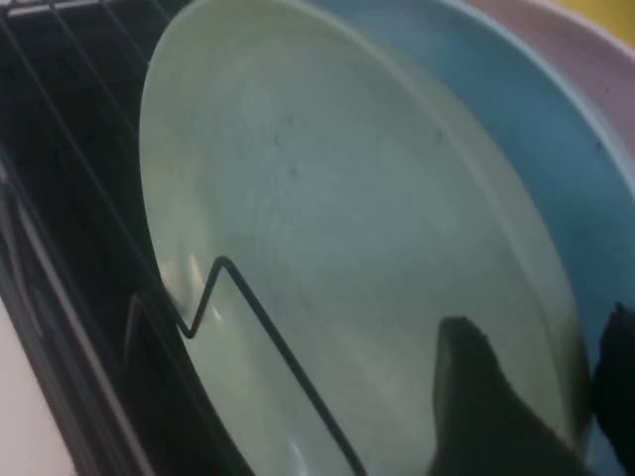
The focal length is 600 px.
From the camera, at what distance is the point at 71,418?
247mm

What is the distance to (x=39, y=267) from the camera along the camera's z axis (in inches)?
10.51

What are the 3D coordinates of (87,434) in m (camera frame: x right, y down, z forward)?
(-0.089, 0.076, 0.242)

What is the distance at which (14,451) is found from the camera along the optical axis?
0.802 feet

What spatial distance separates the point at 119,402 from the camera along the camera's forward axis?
240 mm

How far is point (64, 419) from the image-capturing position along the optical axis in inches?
9.85

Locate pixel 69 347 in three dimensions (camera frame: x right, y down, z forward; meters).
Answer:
(-0.100, 0.043, 0.253)

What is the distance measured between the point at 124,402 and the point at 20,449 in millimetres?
49

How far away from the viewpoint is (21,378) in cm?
26.2

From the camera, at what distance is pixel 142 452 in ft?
0.76

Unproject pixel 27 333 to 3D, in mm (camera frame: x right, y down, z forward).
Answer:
(-126, 40, 270)

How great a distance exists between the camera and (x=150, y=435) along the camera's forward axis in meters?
0.24

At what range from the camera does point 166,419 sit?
242 mm
